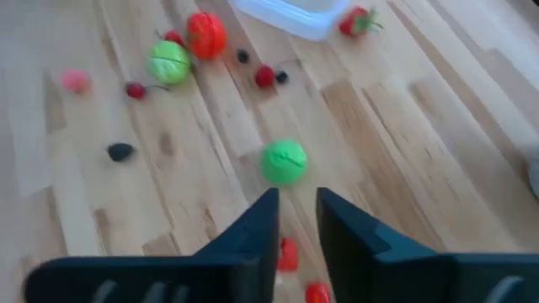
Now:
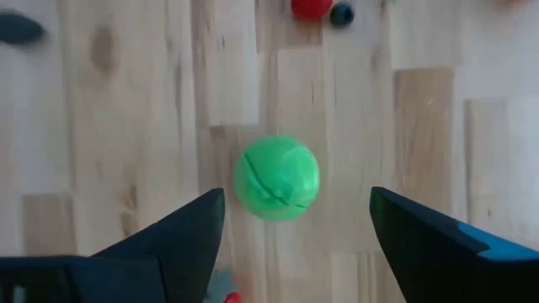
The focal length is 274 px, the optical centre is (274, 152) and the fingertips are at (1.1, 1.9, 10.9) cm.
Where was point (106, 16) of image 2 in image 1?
[163, 126]
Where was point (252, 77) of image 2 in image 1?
[250, 123]
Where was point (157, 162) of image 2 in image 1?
[216, 189]
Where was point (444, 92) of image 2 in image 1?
[348, 89]
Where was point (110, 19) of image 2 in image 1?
[166, 127]
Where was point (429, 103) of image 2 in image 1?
[344, 97]
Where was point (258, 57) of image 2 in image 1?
[249, 112]
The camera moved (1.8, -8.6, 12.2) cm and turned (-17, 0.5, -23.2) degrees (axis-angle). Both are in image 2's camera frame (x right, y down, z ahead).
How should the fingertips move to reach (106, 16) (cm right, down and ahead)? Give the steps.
Same point in image 1: (163, 126)
Lens distortion: small
Without the rotation = (163, 126) rotated by (17, -0.5, 23.2) degrees = (187, -8)
Shift in x = 187 - 106 = 81 px
Pixels from centre = 187 - 274 = -87 px
Depth = (focal length * move right - pixels from centre * move ahead) / shift = (274 * 1.8 - (-87) * 12.2) / 81 = (493.2 - (-1061.4)) / 81 = 1554.6 / 81 = 19.2 cm
Right of the camera ~ -12.0 cm
Down from the camera ~ -9.7 cm
From the fingertips = (right, down, depth) - fingertips = (-12.0, -9.7, 19.2) - (1.1, 1.9, 10.9) = (-13.1, -11.6, 8.3) cm
Between the fingers? no
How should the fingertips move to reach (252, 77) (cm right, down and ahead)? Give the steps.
Same point in image 1: (250, 123)
Lens distortion: small
Without the rotation = (250, 123) rotated by (17, -0.5, 23.2) degrees = (277, 29)
Shift in y = 29 - 77 = -48 px
Pixels from centre = 29 - 152 = -123 px
Depth = (focal length * move down - pixels from centre * move ahead) / shift = (274 * (-8.6) - (-123) * 12.2) / (-48) = (-2356.4 - (-1500.6)) / (-48) = -855.8 / (-48) = 17.8 cm
Right of the camera = (x - centre x) * depth / focal length = (252 - 274) * 17.8 / 274 = -1.4 cm
Down from the camera = (y - centre y) * depth / focal length = (77 - 152) * 17.8 / 274 = -4.9 cm
From the fingertips = (right, down, depth) - fingertips = (-1.4, -4.9, 17.8) - (1.1, 1.9, 10.9) = (-2.5, -6.8, 6.9) cm
Between the fingers? no
